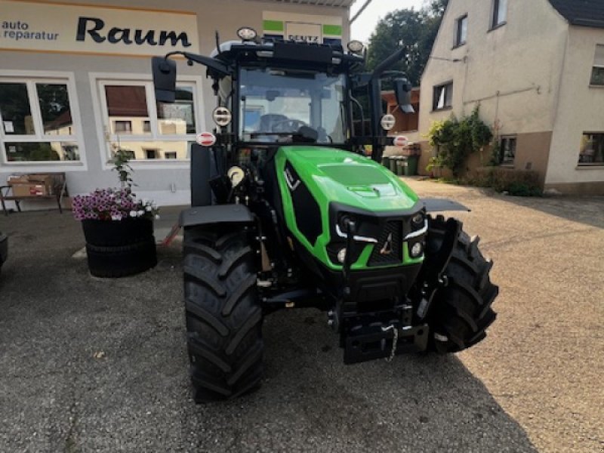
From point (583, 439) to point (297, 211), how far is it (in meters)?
2.05

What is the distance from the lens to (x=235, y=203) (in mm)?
3096

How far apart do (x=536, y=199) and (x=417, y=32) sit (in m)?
32.7

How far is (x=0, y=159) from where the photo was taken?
7801mm

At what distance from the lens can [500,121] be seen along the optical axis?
13297 mm

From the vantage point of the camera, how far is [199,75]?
317 inches

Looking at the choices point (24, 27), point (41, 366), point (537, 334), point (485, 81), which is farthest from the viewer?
point (485, 81)

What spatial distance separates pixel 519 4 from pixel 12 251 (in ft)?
49.6

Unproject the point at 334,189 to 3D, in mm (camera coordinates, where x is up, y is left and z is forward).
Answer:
(204, -179, 2127)

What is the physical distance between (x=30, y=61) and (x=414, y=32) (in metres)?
37.9

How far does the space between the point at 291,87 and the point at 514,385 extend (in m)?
2.72

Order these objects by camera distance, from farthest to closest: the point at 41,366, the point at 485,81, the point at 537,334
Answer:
the point at 485,81, the point at 537,334, the point at 41,366

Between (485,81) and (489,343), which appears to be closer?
(489,343)

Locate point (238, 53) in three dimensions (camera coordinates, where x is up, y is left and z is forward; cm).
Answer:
(133, 49, 293)

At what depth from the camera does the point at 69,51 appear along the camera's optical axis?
7430 millimetres

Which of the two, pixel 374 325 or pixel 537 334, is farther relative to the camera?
pixel 537 334

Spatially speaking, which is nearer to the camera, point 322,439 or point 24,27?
point 322,439

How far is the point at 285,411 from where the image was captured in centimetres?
231

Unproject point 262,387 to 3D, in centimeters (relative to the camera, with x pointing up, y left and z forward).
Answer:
(-107, 26, 253)

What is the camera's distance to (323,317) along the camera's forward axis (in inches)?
138

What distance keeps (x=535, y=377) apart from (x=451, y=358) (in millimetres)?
546

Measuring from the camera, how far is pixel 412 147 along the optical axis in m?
18.8

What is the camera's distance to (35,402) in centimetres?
236
